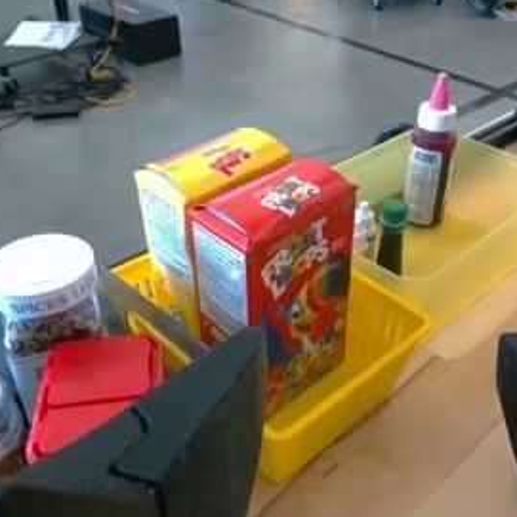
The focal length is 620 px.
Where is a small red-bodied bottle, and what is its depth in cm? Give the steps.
Pixel: (434, 136)
Opposite edges: (424, 226), (441, 72)
Size in pixels = sqrt((441 - 424)^2 + (226 - 72)^2) = 155 px
Actual size: about 11.8 cm
Depth = focal length * actual size / size in pixels = 620 * 11.8 / 155 = 47.2 cm
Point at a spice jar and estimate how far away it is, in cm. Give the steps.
Pixel: (41, 271)
Opposite edges: (3, 334), (98, 305)
Size in pixels = sqrt((98 - 3)^2 + (334 - 305)^2) = 99 px
Actual size: about 3.9 cm
Depth = focal length * actual size / size in pixels = 620 * 3.9 / 99 = 24.4 cm
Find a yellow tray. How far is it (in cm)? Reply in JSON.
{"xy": [388, 325], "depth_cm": 34.0}
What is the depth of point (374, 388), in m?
0.319
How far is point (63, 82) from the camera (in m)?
2.854
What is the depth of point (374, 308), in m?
0.343
